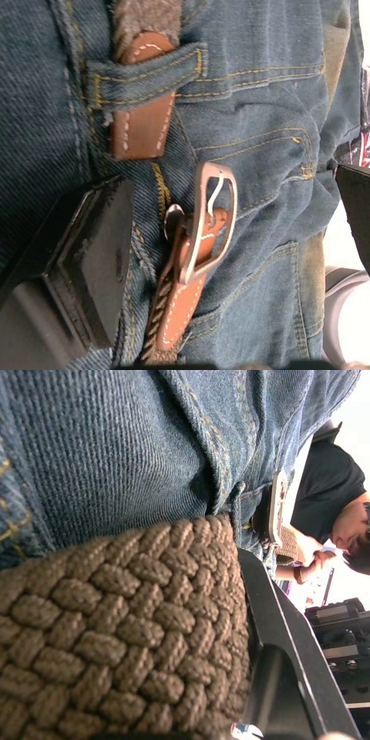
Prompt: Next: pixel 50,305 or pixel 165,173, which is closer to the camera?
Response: The nearer one is pixel 50,305.

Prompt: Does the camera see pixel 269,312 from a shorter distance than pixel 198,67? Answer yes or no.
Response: no

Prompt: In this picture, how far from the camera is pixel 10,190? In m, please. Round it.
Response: It's about 0.08m away.

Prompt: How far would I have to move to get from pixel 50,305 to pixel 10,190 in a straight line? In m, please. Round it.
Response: Around 0.04m.

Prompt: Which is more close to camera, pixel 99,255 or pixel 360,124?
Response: It's pixel 99,255.

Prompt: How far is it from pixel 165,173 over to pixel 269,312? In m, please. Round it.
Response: It's about 0.17m.

